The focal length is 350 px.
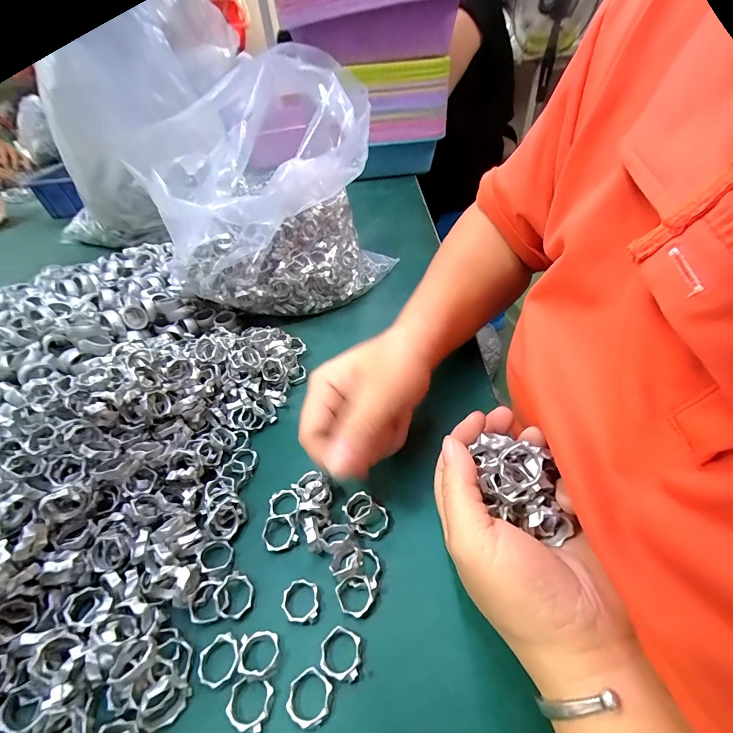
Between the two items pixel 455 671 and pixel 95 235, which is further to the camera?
pixel 95 235

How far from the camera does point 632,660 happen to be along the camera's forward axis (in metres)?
0.136

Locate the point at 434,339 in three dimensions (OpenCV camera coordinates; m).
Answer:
(0.048, -0.019, 0.248)

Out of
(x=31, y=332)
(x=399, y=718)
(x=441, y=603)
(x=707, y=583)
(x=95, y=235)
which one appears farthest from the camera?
(x=95, y=235)

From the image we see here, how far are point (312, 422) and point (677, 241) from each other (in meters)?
0.182

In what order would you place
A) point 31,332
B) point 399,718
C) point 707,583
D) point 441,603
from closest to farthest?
point 707,583
point 399,718
point 441,603
point 31,332

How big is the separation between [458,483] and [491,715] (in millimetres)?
103

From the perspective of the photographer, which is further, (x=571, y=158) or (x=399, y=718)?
(x=571, y=158)

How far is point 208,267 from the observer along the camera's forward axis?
0.365 meters

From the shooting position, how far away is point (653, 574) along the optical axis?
0.124 m

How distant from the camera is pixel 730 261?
0.111 m

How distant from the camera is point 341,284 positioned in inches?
15.71

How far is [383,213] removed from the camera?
598 mm

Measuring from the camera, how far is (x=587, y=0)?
4.661ft

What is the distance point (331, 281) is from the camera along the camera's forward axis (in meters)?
0.382

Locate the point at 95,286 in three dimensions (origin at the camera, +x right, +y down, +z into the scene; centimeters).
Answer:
(-30.5, -9.0, 40.0)

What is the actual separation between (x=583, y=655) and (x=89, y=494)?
0.279 meters

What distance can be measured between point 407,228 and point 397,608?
19.41 inches

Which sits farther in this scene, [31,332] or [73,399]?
[31,332]

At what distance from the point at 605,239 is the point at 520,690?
21.6 centimetres

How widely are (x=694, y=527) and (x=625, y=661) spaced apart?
6.2 cm

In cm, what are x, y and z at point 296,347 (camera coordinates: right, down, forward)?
(-7.2, -1.9, 36.6)

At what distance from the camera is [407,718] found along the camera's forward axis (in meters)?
0.166
